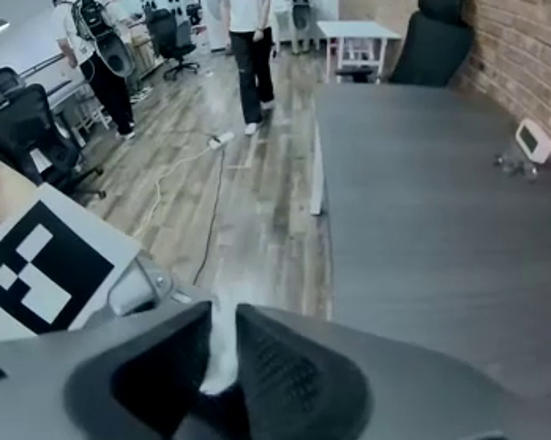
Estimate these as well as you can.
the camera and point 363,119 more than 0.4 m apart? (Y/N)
Y
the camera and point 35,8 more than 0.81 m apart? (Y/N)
Y
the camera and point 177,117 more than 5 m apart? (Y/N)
N
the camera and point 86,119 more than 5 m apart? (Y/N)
N
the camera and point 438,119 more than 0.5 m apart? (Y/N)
Y
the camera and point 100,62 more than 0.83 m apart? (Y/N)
Y
